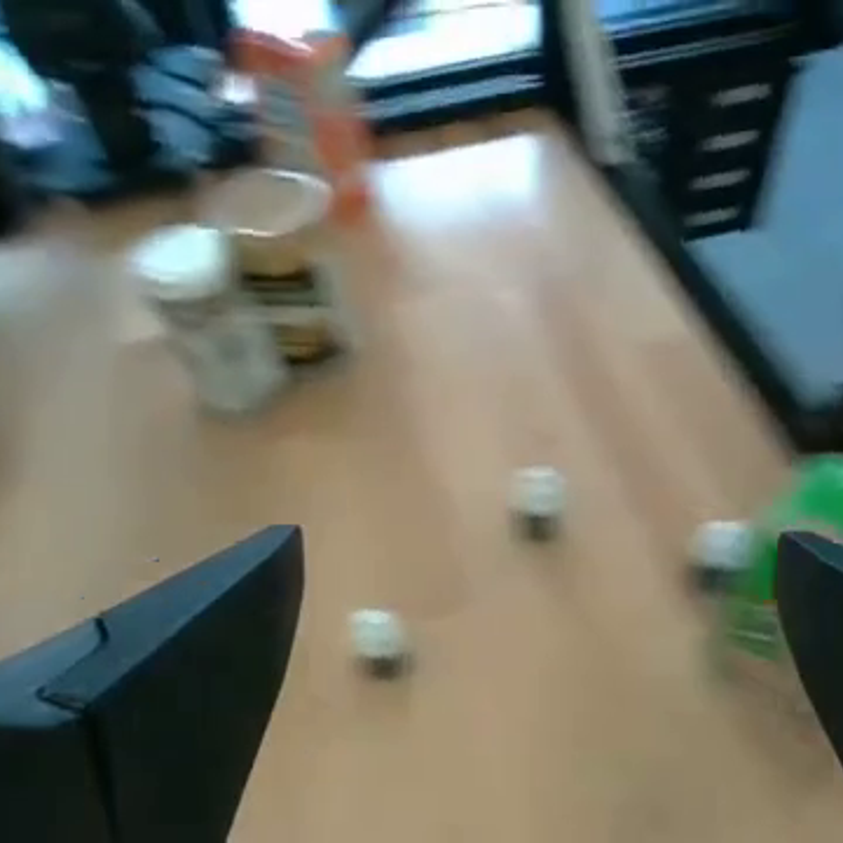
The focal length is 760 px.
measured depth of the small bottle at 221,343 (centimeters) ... 40.7
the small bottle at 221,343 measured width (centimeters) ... 4.3
